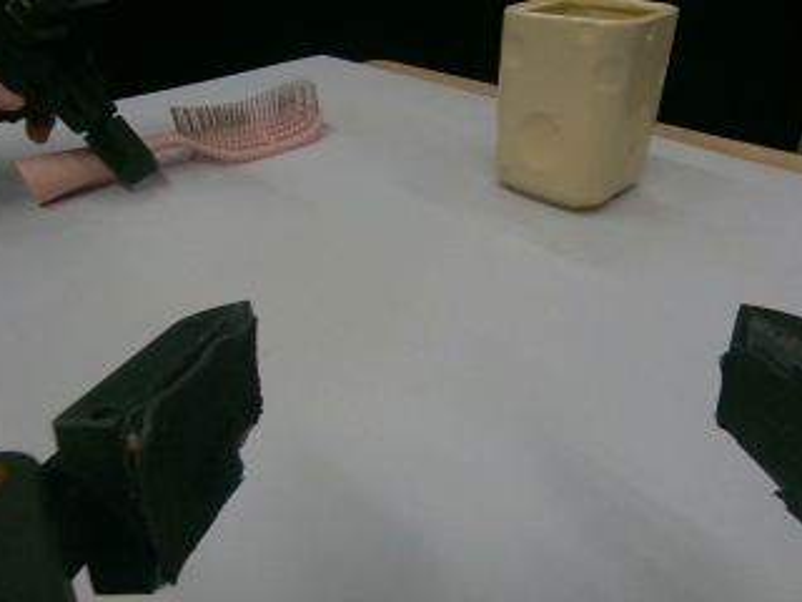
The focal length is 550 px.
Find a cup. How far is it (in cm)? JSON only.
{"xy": [587, 46], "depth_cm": 28.3}
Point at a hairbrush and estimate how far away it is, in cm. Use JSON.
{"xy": [236, 131], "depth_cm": 42.7}
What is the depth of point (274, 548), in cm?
16.6
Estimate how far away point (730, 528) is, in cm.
16.9
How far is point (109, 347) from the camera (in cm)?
24.3
